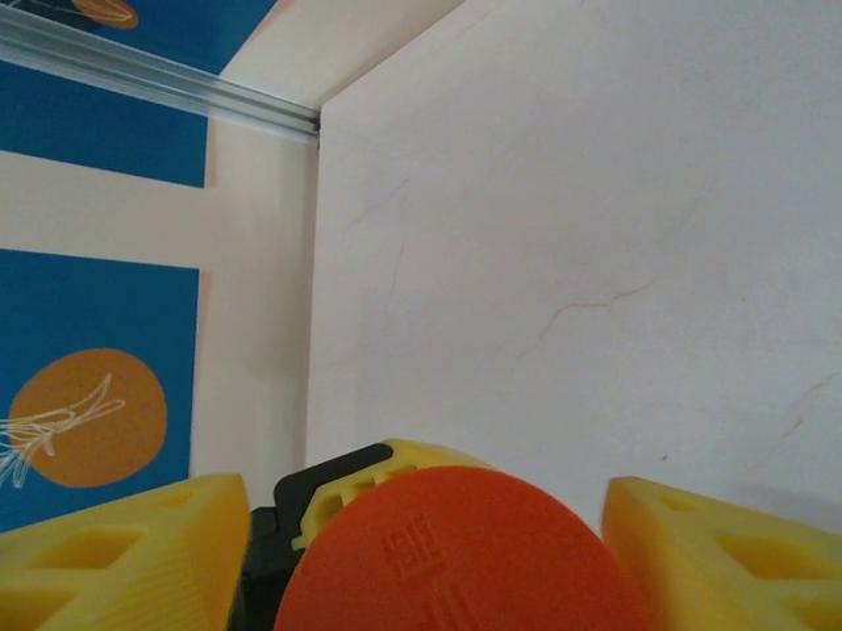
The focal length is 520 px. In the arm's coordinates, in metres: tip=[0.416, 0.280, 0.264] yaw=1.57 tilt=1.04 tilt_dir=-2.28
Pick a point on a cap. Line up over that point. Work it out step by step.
Cap: at (461, 559)
Going straight down, the gripper lands at: (834, 429)
Offset right in the image ≈ 0.026 m, after correcting for the viewing angle (in raw pixels, the point is left of the landing spot)
Offset up in the image ≈ 0.000 m
Image right, in the arm's axes = (cos(yaw), sin(yaw)) = (cos(1.57), sin(1.57)) = (0.001, 1.000)
Image up, in the arm's axes = (-sin(yaw), cos(yaw)) = (-1.000, 0.001)
Move = offset right × image right + offset up × image up = 0.026 × (0.001, 1.000) + 0.000 × (-1.000, 0.001) = (0.000, 0.026) m
Target = tip + move = (0.416, 0.280) + (0.000, 0.026) = (0.416, 0.306) m
Distance to move = √(0.000² + 0.026²) = 0.026 m
Lined up before moving (within 0.02 m)? 0.026 ≥ 0.02, so no
